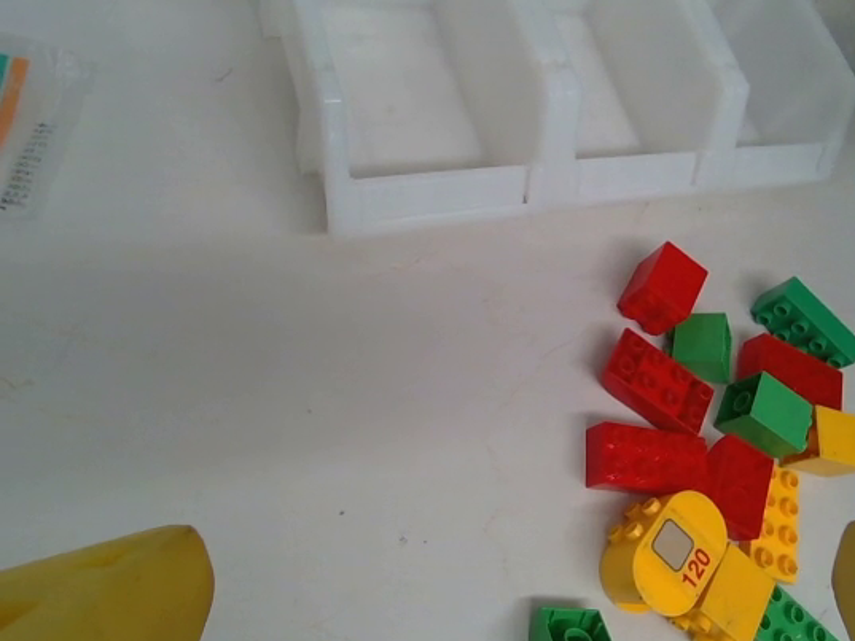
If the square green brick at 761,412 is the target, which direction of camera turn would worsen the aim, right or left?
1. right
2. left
2.
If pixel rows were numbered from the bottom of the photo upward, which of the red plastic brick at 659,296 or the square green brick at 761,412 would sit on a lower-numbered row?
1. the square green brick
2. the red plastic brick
1.
